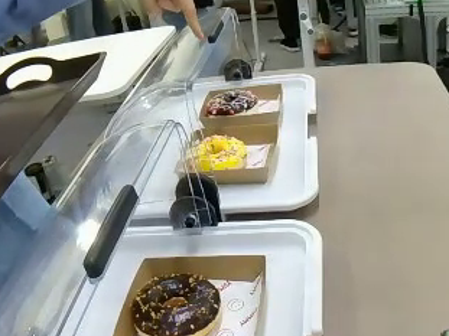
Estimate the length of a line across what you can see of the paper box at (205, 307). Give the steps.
Real size ≈ 14.5 cm
Edge pixels: (123, 307), (263, 307)
Size in the image = 263 - 123 = 140 px
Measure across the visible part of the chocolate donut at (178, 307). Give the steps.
Real size ≈ 8.9 cm
Edge pixels: (132, 310), (218, 310)
Size in the image = 218 - 132 = 86 px
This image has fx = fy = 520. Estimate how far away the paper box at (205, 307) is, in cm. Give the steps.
Distance from the camera = focal length * real size / size in the image = 520 * 14.5 / 140 = 53.9 cm
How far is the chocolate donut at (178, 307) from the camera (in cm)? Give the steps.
Distance from the camera = focal length * real size / size in the image = 520 * 8.9 / 86 = 53.8 cm
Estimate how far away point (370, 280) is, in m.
0.559
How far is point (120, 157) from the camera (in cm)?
46.9
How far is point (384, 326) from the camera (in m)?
0.503
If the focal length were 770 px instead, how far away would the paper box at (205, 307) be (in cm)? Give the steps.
Distance from the camera = focal length * real size / size in the image = 770 * 14.5 / 140 = 79.8 cm
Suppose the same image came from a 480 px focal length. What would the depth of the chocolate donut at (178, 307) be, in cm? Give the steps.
Distance from the camera = focal length * real size / size in the image = 480 * 8.9 / 86 = 49.7 cm
